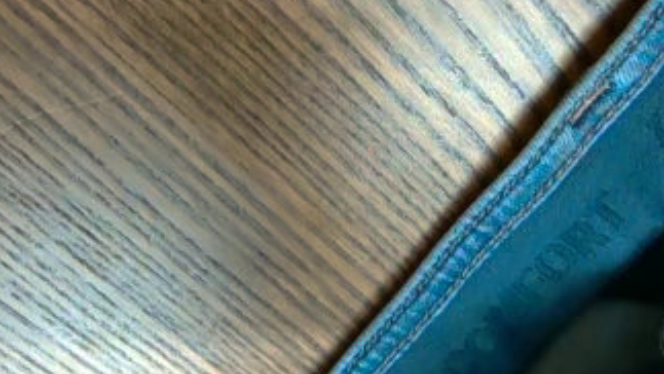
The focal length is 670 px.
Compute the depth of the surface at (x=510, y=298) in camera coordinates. It's 15.0 centimeters away.
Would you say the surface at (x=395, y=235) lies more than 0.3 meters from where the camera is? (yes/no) No
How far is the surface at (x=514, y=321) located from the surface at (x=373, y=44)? About 7.0 centimeters, straight-line.
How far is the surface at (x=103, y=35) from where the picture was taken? The camera is 12.7 centimeters from the surface at (x=103, y=35).
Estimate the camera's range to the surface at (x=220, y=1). Roughly 12.7 centimeters.
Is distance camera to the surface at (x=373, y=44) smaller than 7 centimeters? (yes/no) No
